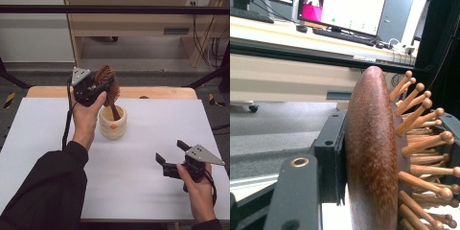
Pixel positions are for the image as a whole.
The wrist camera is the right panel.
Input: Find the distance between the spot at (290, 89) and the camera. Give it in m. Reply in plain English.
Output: The spot at (290, 89) has a depth from the camera of 1.350 m.
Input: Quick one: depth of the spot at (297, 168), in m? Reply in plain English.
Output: The distance from the camera to the spot at (297, 168) is 0.071 m.
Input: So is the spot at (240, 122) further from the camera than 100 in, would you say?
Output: No.
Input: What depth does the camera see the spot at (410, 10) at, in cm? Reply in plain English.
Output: From the lens, the spot at (410, 10) is about 454.8 cm away.
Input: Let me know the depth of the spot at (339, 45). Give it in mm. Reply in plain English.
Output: The spot at (339, 45) has a depth from the camera of 1284 mm.
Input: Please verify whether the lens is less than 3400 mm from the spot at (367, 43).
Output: Yes.
